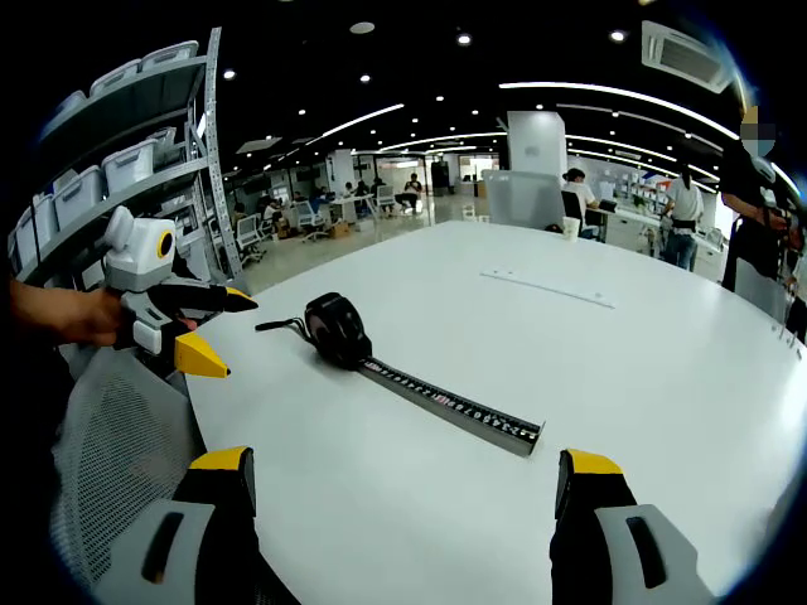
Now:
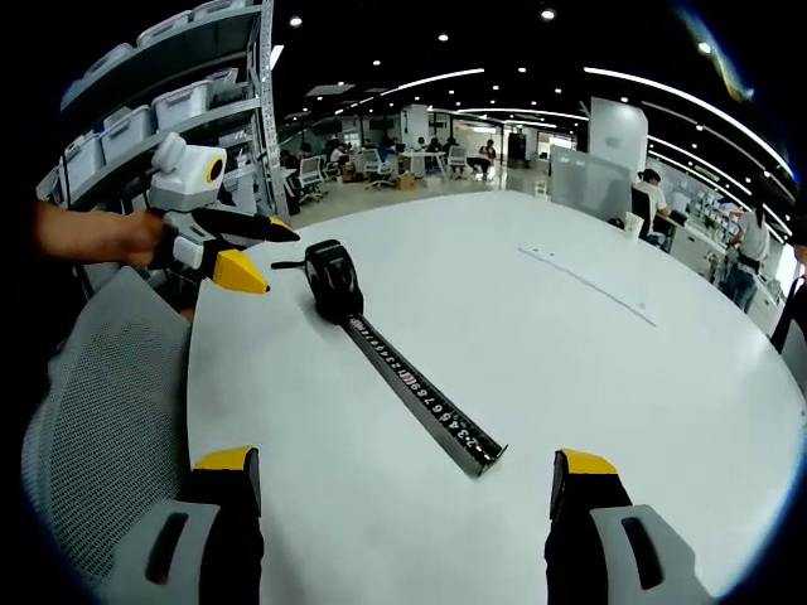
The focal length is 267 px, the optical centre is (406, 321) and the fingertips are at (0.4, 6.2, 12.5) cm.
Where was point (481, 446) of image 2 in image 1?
[524, 431]
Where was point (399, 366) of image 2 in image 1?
[429, 392]
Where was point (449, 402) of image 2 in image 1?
[484, 407]
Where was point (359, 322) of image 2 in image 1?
[374, 364]
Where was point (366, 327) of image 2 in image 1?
[382, 367]
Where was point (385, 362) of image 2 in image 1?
[414, 392]
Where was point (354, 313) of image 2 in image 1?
[366, 357]
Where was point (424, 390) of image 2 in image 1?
[459, 404]
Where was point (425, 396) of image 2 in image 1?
[463, 409]
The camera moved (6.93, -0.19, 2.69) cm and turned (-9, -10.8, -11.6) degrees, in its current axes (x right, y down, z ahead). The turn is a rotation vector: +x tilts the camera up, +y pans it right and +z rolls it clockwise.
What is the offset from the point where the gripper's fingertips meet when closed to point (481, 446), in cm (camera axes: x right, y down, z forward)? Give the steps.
Same point in image 1: (524, 431)
Lens distortion: too large to triangulate
Depth by eye ≈ 17.0 cm
Right of the camera ≈ 5.3 cm
Down from the camera ≈ 8.9 cm
From the fingertips = (right, down, depth) - fingertips = (5.3, 8.9, 17.0) - (0.4, 6.2, 12.5) = (4.9, 2.7, 4.5) cm
Would the fingertips close on that exact spot? no
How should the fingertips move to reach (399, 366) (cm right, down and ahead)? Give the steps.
Same point in image 1: (429, 392)
Lens distortion: small
Without the rotation = (429, 392) rotated by (9, 10.8, 11.6) degrees = (469, 358)
Parallax in x = 469 - 399 = 70 px
Pixels from centre = 469 - 406 = 63 px
Depth = (focal length · move right - pixels from centre · move ahead) / parallax = (267 · 6.93 - 63 · 2.69) / 70 = (1850.31 - 169.47) / 70 = 1680.84 / 70 = 24.0 cm
Right of the camera = (x - centre x) · depth / focal length = (399 - 406) · 24.0 / 267 = -0.6 cm
Down from the camera = (y - centre y) · depth / focal length = (366 - 321) · 24.0 / 267 = 4.0 cm
From the fingertips = (right, down, depth) - fingertips = (-0.6, 4.0, 24.0) - (0.4, 6.2, 12.5) = (-1.0, -2.2, 11.5) cm
Would the fingertips close on that exact spot? no
